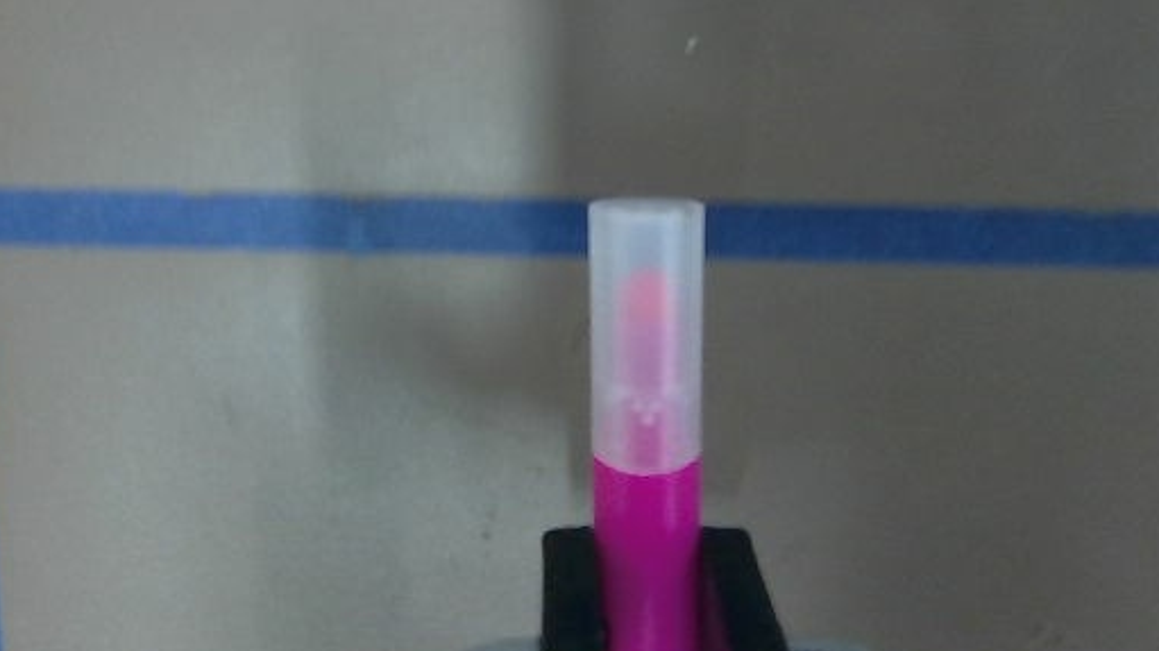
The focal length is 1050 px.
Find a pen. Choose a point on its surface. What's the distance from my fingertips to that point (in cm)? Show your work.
Where the fingertips would meet: at (645, 594), depth ~ 16.0 cm
Pen: at (645, 241), depth ~ 14.4 cm
Ahead = object depth - fingertip depth = 14.4 - 16.0 = -1.6 cm
Right of the fingertips ~ -0.1 cm
Down from the fingertips ~ -5.4 cm
Distance = sqrt(ahead**2 + right**2 + down**2) = sqrt((-1.6)**2 + (-0.1)**2 + (-5.4)**2) = 5.6 cm
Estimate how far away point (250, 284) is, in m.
0.186
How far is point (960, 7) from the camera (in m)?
0.178
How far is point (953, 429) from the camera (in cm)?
19.0
